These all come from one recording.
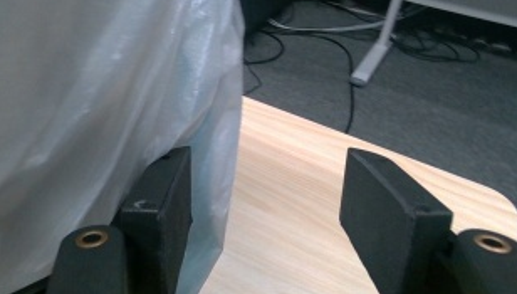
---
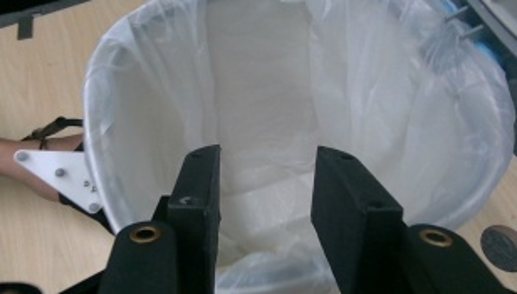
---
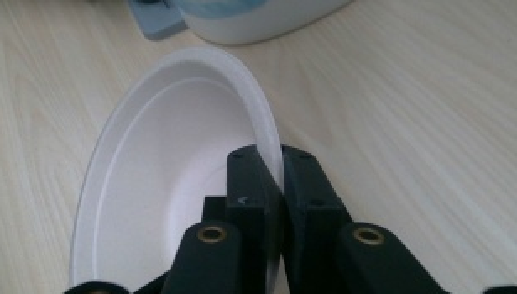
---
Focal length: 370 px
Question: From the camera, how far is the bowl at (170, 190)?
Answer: The bowl at (170, 190) sits 7.8 inches from the camera.

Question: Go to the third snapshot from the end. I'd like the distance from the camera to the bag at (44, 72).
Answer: The range from the camera to the bag at (44, 72) is 2.7 inches.

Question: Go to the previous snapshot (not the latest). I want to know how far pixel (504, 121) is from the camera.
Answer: Seen from the camera, pixel (504, 121) lies at a depth of 7.3 inches.

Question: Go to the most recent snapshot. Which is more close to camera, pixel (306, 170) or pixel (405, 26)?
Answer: Of pixel (306, 170) and pixel (405, 26), the camera is closer to pixel (306, 170).

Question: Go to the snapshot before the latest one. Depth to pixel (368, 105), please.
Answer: The range from the camera to pixel (368, 105) is 10.7 inches.

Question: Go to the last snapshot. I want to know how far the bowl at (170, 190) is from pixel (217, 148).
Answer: As the crow flies, the bowl at (170, 190) to pixel (217, 148) is 1.5 inches.

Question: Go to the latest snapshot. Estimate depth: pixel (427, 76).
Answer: The depth of pixel (427, 76) is 10.3 inches.

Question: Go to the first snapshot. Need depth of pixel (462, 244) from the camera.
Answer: The distance between the lens and pixel (462, 244) is 2.7 inches.

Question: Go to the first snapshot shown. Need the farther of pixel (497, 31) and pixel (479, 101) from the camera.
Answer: Ranking pixel (497, 31) and pixel (479, 101) by depth, the farther comes out as pixel (497, 31).

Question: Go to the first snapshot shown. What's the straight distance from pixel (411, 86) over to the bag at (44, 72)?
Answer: The real-world distance between pixel (411, 86) and the bag at (44, 72) is approximately 69.8 inches.

